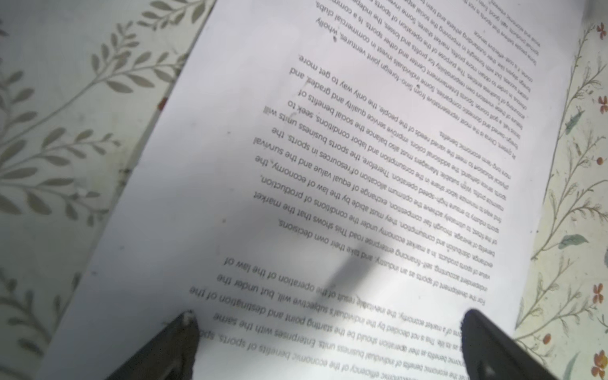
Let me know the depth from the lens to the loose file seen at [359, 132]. 0.123 m.
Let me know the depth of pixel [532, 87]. 0.159 m.
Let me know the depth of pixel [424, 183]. 0.134 m.
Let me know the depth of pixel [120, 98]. 0.098 m.
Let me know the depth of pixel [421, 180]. 0.134 m.
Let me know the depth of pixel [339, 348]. 0.122 m.
